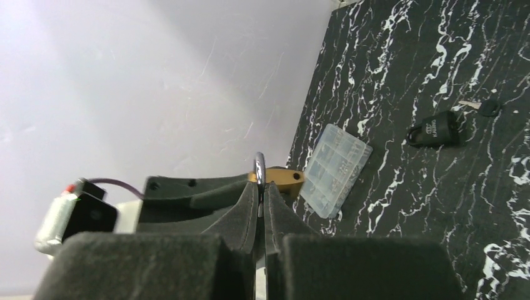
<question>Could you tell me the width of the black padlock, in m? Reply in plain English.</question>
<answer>Edge to edge, the black padlock spans 0.052 m.</answer>
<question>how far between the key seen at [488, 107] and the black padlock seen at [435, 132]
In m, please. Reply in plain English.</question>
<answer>Measured point to point, the key seen at [488, 107] and the black padlock seen at [435, 132] are 0.082 m apart.</answer>
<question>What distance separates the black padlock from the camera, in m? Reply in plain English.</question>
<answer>The camera is separated from the black padlock by 0.471 m.</answer>
